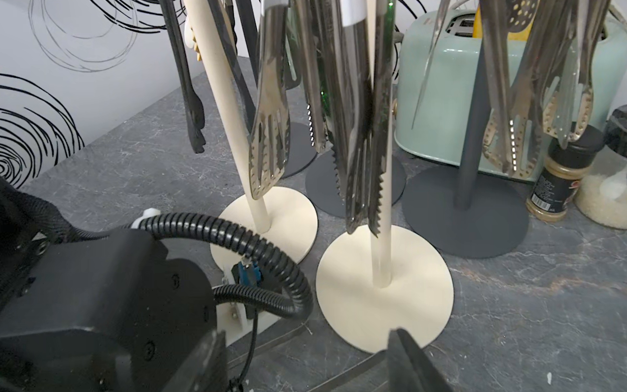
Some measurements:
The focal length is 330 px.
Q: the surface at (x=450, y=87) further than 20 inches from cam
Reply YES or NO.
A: NO.
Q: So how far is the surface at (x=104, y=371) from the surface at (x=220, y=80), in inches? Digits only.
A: 8.7
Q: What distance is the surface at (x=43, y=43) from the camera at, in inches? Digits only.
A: 23.1
